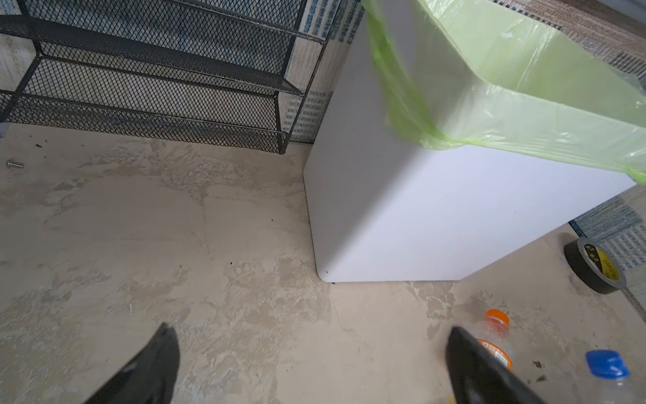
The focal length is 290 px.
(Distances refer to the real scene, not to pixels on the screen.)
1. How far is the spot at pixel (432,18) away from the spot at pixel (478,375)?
The spot at pixel (432,18) and the spot at pixel (478,375) sit about 225 mm from each other.
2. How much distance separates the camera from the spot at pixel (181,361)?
Seen from the camera, the spot at pixel (181,361) lies at a depth of 316 mm.
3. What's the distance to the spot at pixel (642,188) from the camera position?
From where the picture was taken, the spot at pixel (642,188) is about 675 mm away.
